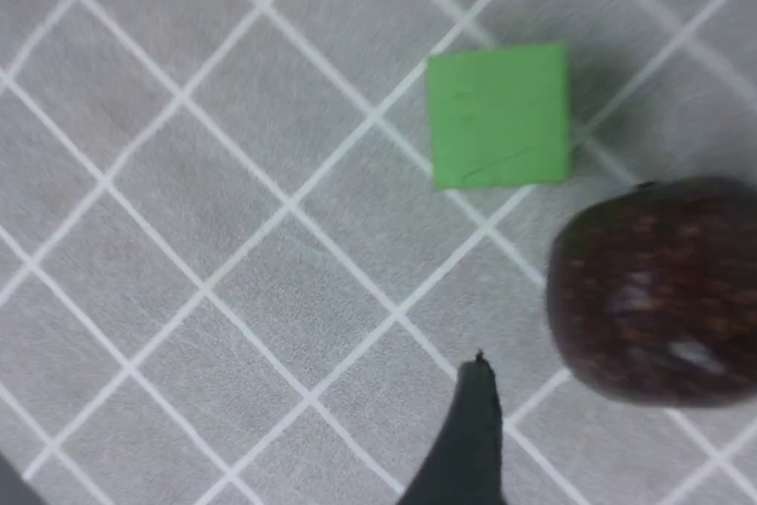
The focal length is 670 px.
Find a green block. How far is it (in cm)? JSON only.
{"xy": [499, 116], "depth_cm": 16.7}
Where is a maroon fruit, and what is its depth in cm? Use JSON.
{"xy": [686, 294], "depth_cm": 14.1}
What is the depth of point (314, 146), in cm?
20.9
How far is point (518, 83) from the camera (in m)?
0.166
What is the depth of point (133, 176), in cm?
21.7
